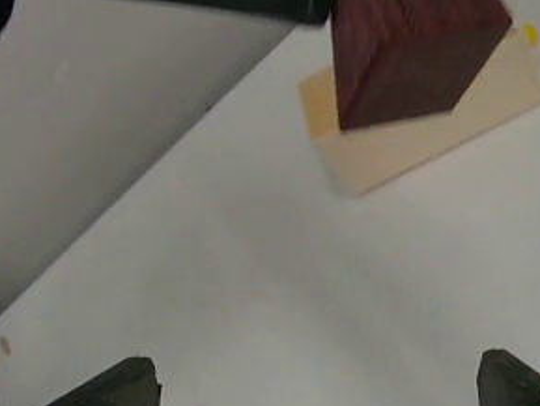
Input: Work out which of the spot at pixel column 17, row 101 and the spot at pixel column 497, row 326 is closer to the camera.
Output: The spot at pixel column 497, row 326
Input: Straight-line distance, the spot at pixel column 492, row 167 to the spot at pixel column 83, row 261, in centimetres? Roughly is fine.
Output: 41 centimetres
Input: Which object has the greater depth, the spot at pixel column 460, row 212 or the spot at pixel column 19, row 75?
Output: The spot at pixel column 19, row 75
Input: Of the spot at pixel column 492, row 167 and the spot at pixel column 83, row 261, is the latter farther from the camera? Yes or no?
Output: Yes
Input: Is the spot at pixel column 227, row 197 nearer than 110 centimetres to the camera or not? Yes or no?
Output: Yes
